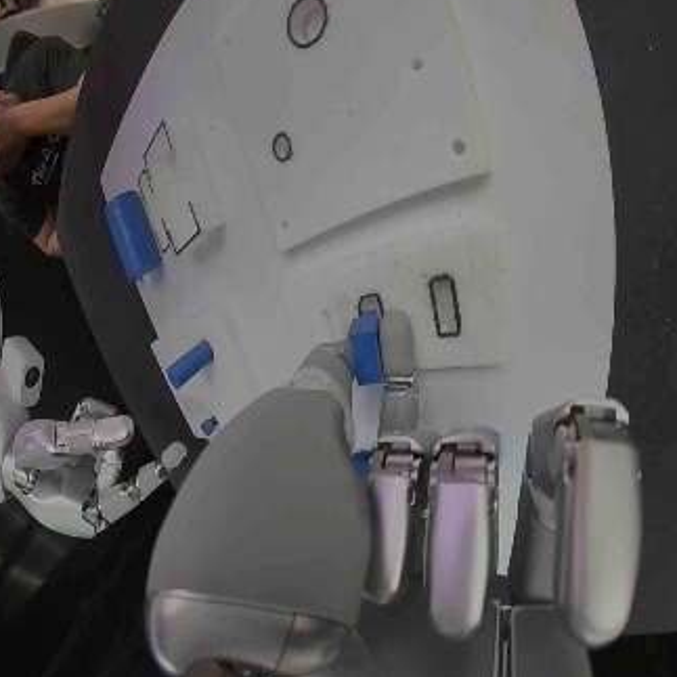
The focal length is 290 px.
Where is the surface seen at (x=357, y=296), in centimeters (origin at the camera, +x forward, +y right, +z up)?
(15.0, 1.0, 1.8)

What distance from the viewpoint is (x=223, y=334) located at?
0.21 m

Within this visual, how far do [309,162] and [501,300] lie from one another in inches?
4.12

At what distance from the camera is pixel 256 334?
0.21 metres

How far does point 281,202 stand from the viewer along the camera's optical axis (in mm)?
151

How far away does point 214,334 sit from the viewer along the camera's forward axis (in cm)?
21.6

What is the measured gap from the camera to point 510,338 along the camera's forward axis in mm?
125

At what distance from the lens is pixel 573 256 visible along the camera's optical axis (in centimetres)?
9.8

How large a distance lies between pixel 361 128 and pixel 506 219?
0.228 ft

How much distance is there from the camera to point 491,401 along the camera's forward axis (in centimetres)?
14.0

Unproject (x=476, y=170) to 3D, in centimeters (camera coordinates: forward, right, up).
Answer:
(10.2, 5.4, 5.6)

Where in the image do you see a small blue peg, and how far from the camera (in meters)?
(367, 344), 0.131 meters

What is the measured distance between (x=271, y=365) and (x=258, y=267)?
0.199 feet

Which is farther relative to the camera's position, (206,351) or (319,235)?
(206,351)

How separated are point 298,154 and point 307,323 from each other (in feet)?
0.25

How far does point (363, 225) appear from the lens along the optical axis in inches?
5.63

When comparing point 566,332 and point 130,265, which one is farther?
point 130,265

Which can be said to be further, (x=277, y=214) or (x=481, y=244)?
(x=277, y=214)
